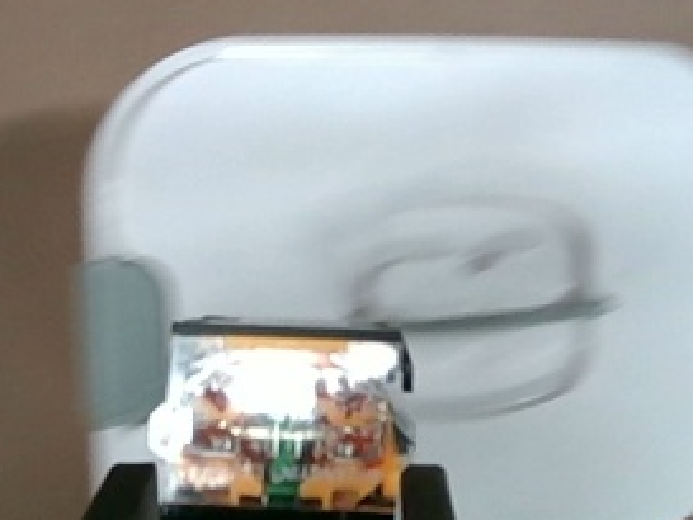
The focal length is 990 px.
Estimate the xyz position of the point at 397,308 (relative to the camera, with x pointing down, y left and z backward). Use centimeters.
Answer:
(2.0, -2.2, -43.0)

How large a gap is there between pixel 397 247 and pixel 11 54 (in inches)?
9.30

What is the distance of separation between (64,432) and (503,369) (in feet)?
0.79

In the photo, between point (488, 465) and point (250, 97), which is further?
point (488, 465)

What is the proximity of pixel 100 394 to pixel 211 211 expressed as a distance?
83 mm

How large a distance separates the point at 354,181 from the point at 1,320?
22.0 cm

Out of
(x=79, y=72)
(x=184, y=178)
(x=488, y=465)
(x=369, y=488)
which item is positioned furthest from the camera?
(x=79, y=72)

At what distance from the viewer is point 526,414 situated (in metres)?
0.46

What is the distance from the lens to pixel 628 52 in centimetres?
47.1

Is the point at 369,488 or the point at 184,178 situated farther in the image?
the point at 184,178

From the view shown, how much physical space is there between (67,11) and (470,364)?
0.921 feet

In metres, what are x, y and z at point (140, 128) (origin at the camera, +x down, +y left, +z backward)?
(-0.052, 0.081, -0.382)

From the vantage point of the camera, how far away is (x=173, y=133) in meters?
0.39

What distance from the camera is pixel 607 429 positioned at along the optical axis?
1.574ft

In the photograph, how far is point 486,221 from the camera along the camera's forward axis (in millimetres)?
445

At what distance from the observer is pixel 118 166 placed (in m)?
0.38

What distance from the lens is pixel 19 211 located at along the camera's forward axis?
51.6 cm

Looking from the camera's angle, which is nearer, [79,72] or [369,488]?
[369,488]

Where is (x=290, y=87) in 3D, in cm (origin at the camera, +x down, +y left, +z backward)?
(-7.2, 2.3, -40.3)

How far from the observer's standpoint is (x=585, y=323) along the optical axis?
469 mm

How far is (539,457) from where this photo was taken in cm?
46.6

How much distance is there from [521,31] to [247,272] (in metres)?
0.30

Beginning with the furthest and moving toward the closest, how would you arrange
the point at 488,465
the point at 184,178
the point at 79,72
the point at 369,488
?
1. the point at 79,72
2. the point at 488,465
3. the point at 184,178
4. the point at 369,488
